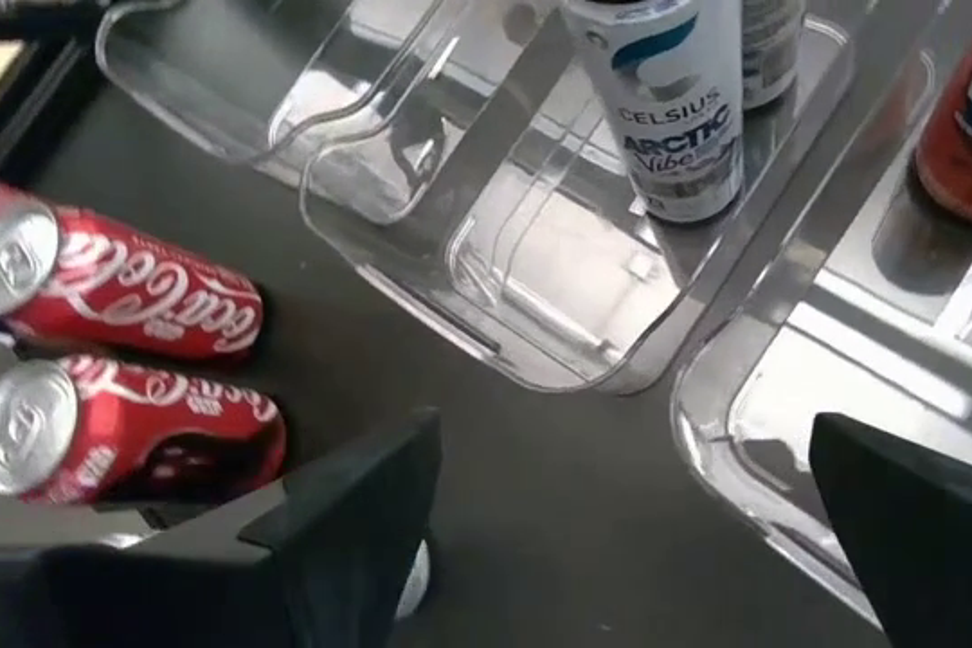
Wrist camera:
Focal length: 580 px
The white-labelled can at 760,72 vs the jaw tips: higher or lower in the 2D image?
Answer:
higher
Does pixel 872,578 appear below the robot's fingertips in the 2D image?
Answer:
yes
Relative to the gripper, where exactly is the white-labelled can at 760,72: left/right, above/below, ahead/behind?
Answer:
79 millimetres right, then 72 millimetres up, then 207 millimetres forward
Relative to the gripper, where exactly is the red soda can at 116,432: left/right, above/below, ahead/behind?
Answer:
206 millimetres left, then 73 millimetres down, then 119 millimetres forward
